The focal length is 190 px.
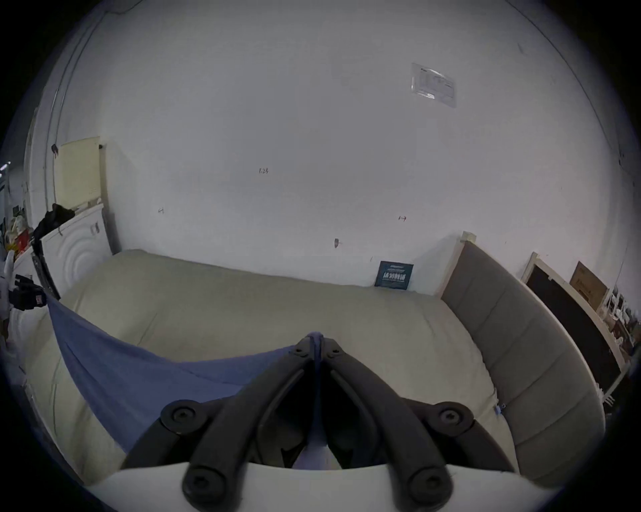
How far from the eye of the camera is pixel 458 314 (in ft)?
2.117

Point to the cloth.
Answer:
(140,374)

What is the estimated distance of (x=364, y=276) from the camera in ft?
2.939

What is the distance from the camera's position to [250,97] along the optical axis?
0.557m

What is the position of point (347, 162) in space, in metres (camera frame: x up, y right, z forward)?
(0.368, 0.103, 0.676)

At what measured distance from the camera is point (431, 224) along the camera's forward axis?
0.759m

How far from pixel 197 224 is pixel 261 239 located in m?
0.357

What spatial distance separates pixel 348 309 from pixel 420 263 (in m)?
0.442

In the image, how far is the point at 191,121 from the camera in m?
0.590

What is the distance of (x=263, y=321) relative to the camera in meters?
0.607

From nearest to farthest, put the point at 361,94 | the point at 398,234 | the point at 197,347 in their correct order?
the point at 197,347
the point at 361,94
the point at 398,234

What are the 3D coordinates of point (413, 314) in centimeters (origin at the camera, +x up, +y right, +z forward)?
(-24.0, 38.4, 70.5)

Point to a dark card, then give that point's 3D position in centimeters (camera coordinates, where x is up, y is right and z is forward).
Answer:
(394, 276), at (-9.7, 36.1, 88.4)

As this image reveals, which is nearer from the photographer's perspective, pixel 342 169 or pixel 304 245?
pixel 342 169

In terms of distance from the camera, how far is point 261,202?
0.763 meters

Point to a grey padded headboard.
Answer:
(513, 346)

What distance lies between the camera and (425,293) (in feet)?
2.981

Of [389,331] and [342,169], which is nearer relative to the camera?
[389,331]

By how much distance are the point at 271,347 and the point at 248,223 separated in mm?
541

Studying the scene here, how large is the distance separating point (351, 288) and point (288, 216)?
429 millimetres
